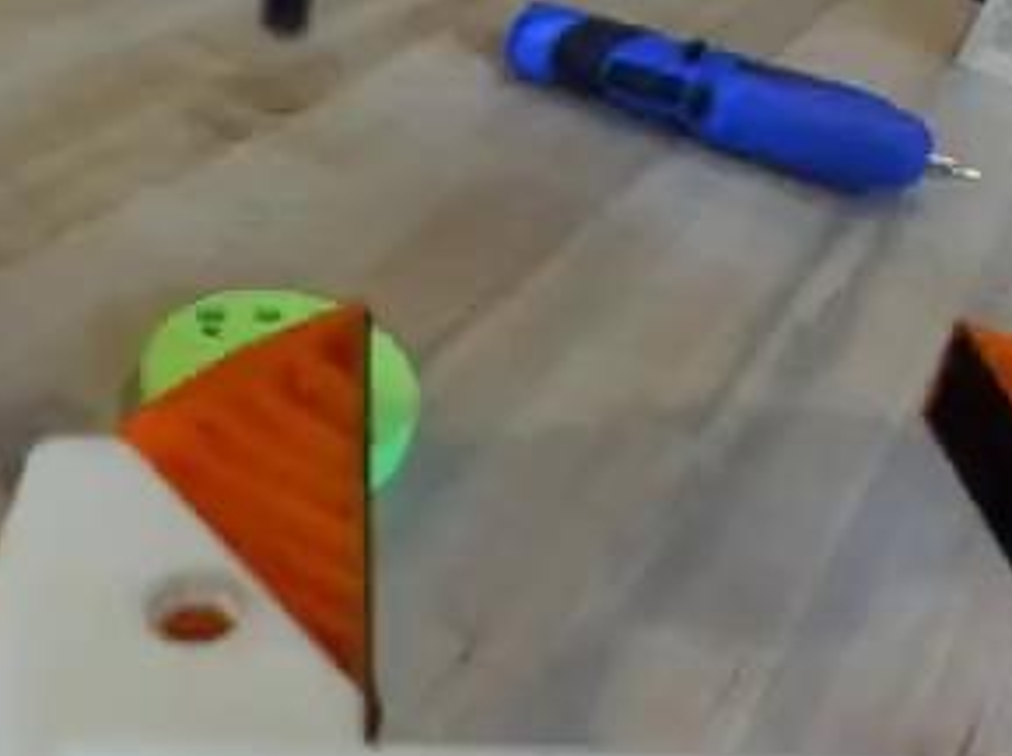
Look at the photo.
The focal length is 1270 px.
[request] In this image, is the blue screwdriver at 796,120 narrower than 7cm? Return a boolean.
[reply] true
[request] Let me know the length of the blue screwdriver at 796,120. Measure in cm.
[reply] Approximately 24.6cm.
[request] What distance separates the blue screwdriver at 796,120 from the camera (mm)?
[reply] Somewhere near 597mm.
